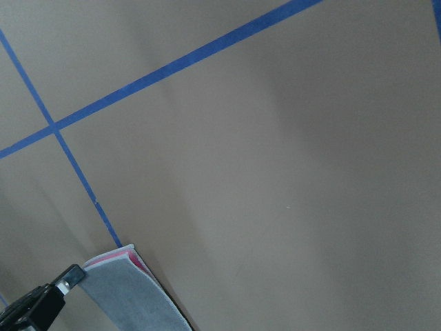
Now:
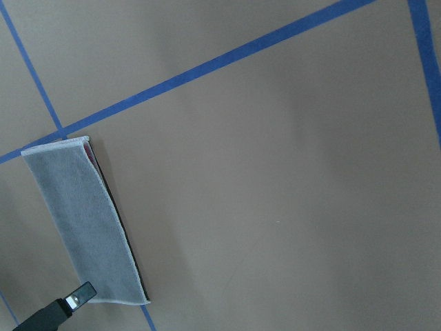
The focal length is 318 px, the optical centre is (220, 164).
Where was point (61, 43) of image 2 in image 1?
[47, 33]
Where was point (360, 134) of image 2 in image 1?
[369, 115]
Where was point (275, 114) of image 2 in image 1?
[280, 99]
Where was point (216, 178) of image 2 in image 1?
[220, 167]
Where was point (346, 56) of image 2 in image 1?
[354, 34]
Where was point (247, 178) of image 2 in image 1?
[252, 166]
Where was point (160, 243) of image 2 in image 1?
[163, 237]
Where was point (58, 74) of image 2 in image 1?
[46, 67]
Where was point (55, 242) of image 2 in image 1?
[53, 241]
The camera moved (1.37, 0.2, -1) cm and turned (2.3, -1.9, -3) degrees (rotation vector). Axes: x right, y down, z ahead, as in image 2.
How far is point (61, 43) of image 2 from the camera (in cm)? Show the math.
Same point in image 1: (47, 33)
Lens distortion: small
With the camera's turn undone = (47, 33) rotated by (-2.3, 1.9, 3) degrees = (70, 41)
Parallax in x = 70 - 61 = 9 px, too small to triangulate
Estimated depth ~ 35.7 cm
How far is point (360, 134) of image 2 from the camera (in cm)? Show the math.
Same point in image 1: (369, 115)
Lens distortion: small
With the camera's turn undone = (369, 115) rotated by (-2.3, 1.9, 3) degrees = (383, 136)
Parallax in x = 383 - 360 = 23 px
Pixels from centre = 383 - 220 = 163 px
Depth = (focal length * move right - pixels from centre * move ahead) / parallax = (318 * 1.37 - 163 * (-1)) / 23 = (435.66 - (-163)) / 23 = 598.66 / 23 = 26.0 cm
